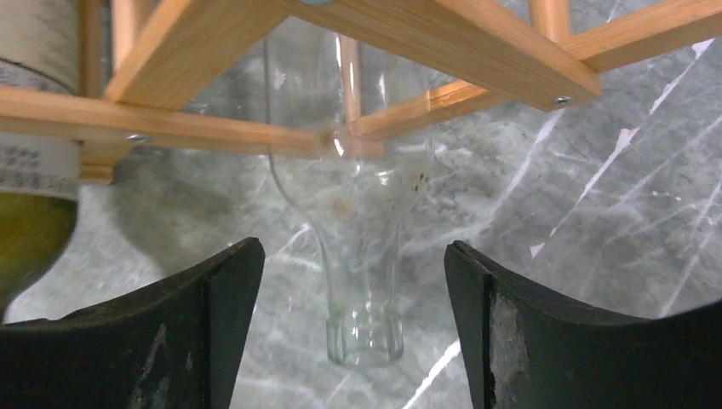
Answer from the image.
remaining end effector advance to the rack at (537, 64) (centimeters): 1.0
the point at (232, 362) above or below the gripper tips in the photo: below
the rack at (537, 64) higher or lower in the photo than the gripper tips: higher
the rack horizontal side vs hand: right
